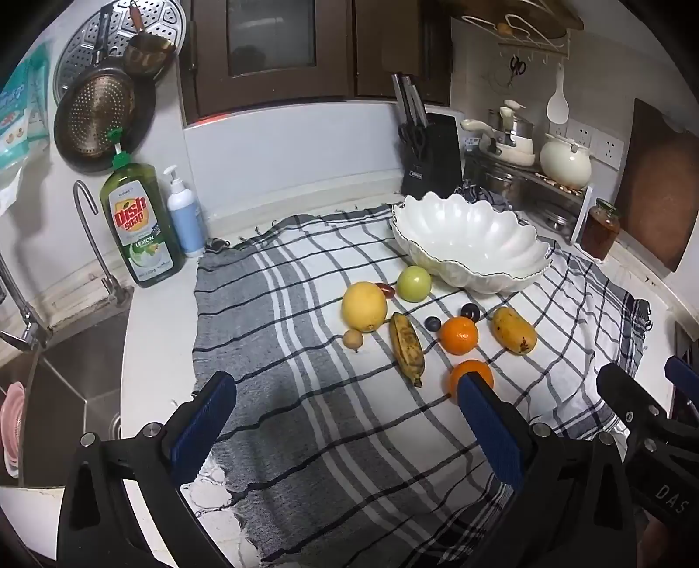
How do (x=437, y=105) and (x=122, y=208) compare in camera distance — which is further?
(x=437, y=105)

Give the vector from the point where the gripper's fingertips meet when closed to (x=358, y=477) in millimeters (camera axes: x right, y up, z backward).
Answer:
(11, -124, -68)

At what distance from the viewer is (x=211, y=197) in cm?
48.7

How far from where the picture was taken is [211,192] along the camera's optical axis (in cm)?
48.2

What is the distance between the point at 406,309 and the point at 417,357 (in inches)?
3.89

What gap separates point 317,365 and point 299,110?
50.1 centimetres

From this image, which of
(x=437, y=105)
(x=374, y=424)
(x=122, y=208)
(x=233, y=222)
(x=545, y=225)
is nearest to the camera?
(x=374, y=424)

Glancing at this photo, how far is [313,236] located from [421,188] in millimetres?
311

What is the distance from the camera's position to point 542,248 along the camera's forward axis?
37.0cm

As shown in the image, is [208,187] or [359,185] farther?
[359,185]

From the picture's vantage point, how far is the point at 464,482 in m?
0.185

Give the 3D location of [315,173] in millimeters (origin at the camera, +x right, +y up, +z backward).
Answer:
(-72, 285, -574)

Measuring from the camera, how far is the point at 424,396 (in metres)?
0.259

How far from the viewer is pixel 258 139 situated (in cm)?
46.3

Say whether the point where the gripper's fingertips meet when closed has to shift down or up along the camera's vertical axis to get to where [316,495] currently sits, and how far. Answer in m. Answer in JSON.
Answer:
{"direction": "down", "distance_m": 0.136}

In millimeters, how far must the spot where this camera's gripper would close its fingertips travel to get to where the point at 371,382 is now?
156

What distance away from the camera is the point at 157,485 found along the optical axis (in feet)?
0.132

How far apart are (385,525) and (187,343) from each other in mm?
318

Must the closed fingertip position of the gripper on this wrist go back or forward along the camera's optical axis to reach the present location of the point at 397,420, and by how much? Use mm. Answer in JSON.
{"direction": "forward", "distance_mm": 110}

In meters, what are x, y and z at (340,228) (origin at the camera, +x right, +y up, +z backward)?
(-0.010, 0.132, -0.510)

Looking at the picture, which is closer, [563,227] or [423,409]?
[423,409]

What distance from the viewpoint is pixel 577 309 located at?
1.104ft

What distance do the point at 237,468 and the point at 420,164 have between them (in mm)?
680

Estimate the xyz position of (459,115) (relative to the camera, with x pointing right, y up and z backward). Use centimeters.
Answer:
(35.3, 56.7, -64.6)

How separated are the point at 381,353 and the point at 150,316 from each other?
36.5cm

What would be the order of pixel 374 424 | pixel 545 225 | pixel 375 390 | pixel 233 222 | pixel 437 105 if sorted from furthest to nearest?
1. pixel 437 105
2. pixel 545 225
3. pixel 233 222
4. pixel 375 390
5. pixel 374 424

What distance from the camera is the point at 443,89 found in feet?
2.054
